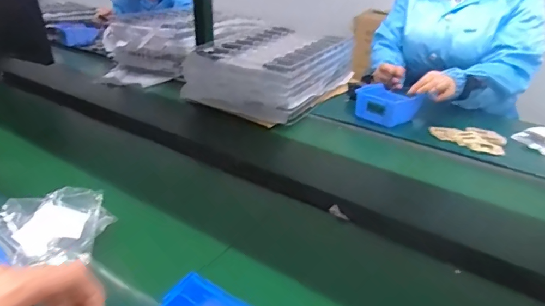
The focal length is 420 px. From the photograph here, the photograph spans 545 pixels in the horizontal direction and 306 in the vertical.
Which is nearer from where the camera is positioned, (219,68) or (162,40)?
(219,68)

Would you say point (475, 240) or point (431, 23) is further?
point (431, 23)

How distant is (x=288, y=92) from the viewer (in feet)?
3.090

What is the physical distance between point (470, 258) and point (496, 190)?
36.1 centimetres

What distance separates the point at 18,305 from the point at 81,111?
814mm

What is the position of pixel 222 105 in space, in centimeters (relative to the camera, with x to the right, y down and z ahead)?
(-12.4, -11.8, 103.4)

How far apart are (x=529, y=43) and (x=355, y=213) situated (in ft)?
2.867

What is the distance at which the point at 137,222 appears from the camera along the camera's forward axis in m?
0.626

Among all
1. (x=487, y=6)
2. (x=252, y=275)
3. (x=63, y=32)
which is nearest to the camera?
(x=252, y=275)

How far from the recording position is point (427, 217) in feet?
2.623

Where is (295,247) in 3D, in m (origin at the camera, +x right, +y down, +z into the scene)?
(0.037, 0.154, 0.679)

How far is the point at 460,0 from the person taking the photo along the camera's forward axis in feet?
4.142

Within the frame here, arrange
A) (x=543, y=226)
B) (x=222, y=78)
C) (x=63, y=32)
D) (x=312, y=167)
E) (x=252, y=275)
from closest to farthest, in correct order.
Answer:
1. (x=252, y=275)
2. (x=543, y=226)
3. (x=312, y=167)
4. (x=222, y=78)
5. (x=63, y=32)

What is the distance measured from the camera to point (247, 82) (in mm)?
984

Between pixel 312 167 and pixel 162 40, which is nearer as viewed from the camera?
pixel 312 167

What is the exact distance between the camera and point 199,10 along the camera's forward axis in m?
1.183

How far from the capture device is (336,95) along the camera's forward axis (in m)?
1.170

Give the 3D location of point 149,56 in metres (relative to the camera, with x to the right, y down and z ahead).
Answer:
(-0.382, -0.300, 1.291)

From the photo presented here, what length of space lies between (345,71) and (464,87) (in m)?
0.350

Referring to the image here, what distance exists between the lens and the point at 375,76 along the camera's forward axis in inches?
46.18

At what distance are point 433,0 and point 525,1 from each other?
0.261 meters

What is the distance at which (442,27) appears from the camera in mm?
1277

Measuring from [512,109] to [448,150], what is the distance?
1.757 ft
